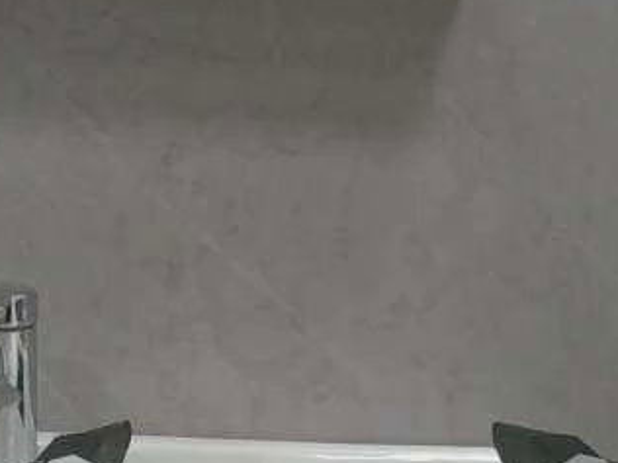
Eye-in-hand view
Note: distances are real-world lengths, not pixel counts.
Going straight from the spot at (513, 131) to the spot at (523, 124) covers 1.0 centimeters.
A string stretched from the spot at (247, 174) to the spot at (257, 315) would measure 10.8 centimeters.
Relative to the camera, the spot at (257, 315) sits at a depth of 58.3 centimeters.
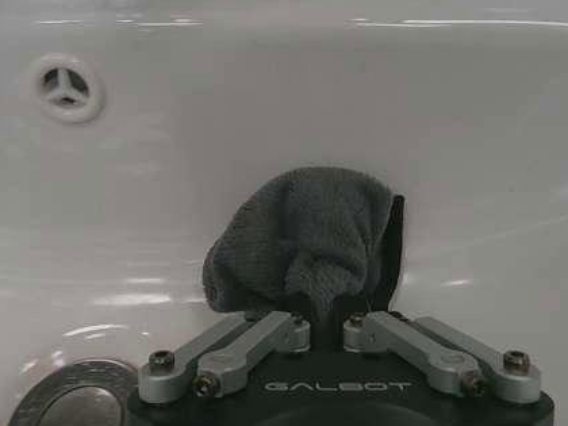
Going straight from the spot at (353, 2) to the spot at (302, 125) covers 5.2 centimeters.
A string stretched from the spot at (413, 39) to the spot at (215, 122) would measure 8.3 centimeters.
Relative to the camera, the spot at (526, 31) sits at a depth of 19.1 centimeters.
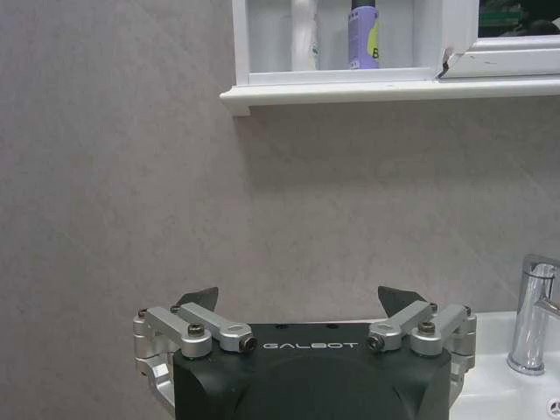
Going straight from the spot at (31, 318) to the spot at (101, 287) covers 13.9 centimeters.
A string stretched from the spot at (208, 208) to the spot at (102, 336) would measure 30.2 centimeters.
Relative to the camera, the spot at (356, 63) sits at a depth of 49.2 centimeters.
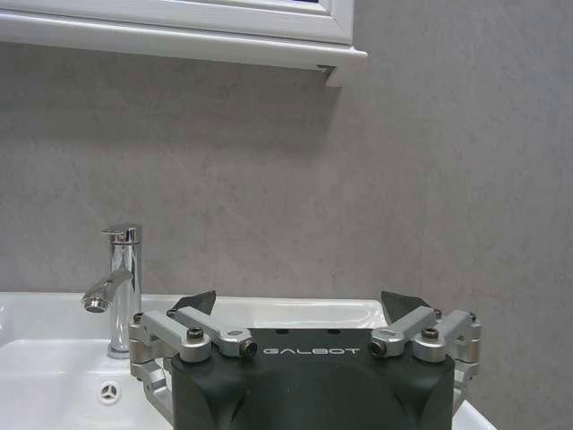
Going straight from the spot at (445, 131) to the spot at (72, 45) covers 59.9 centimeters.
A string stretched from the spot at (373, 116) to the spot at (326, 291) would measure 31.1 centimeters.
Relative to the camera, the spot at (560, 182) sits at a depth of 63.3 centimeters.
